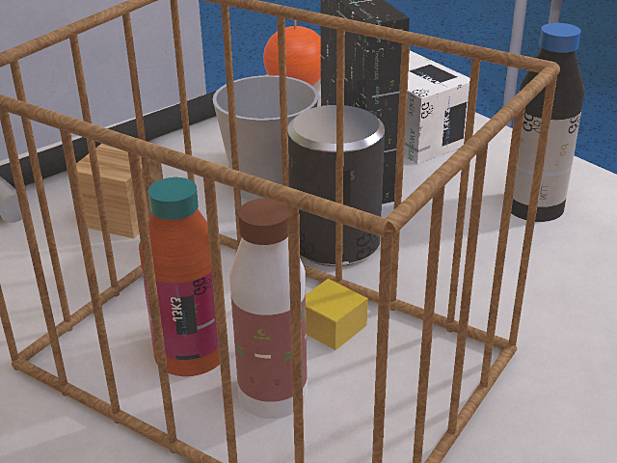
Which has the lower depth value, the block near x=335, y=313 or the spot at x=412, y=241? Answer in a sentence.
Measured from the camera, the closer of the block near x=335, y=313 and the spot at x=412, y=241 is the block near x=335, y=313.
Distance of the bottle near x=182, y=278 from the lens? Report lengths in centimeters. Answer in a sentence.
Looking through the camera, the bottle near x=182, y=278 is about 55.3cm away.
Camera-to-spot at x=325, y=222 range? Report lengths in centimeters. Answer in a sentence.
In camera coordinates, the spot at x=325, y=222 has a depth of 67.6cm.
I'd like the distance from the camera to the spot at x=272, y=396. Report lengths in centimeters. Answer in a sentence.
The spot at x=272, y=396 is at a depth of 55.3cm.
